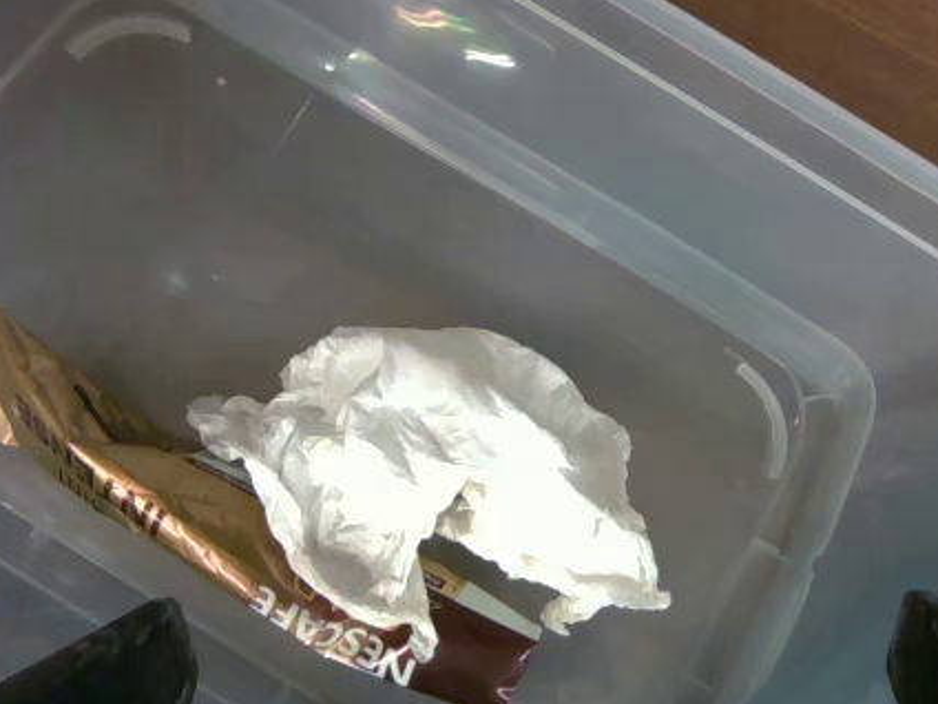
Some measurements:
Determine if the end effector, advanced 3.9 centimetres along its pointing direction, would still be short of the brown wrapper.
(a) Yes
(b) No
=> (a) Yes
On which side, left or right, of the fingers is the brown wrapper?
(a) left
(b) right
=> (a) left
